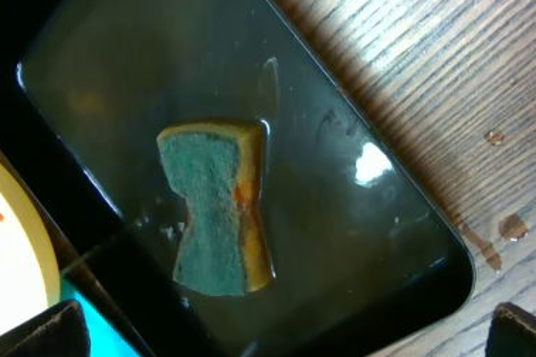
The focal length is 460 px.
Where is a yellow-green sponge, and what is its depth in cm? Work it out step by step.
Pixel: (216, 206)
Edges: (210, 123), (219, 295)
Apparent size = √((219 - 210)² + (295 - 123)²) = 172 px
Actual size ≈ 9.8 cm
Depth = focal length · actual size / apparent size = 460 · 9.8 / 172 = 26.2 cm
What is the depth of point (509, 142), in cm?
21.3
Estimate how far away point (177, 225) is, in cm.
28.8
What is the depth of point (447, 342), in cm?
24.7
